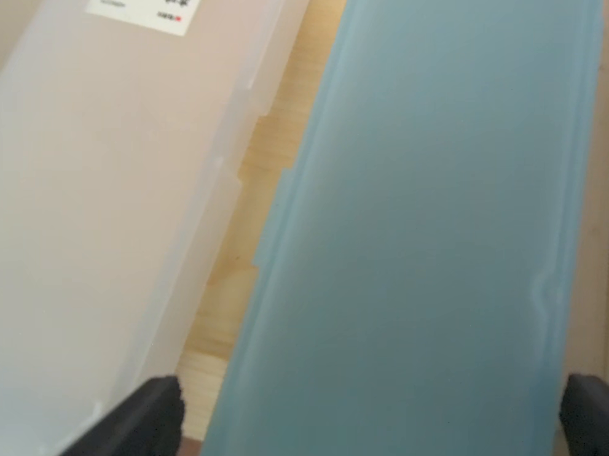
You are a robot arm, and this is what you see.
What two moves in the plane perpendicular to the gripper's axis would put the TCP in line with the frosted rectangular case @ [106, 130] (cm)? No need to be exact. Just 8 cm left and 4 cm up.
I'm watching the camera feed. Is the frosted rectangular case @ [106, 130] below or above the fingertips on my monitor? The frosted rectangular case @ [106, 130] appears above the fingertips in the frame.
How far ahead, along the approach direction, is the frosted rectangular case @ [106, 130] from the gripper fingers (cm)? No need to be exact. Approximately 5 cm.
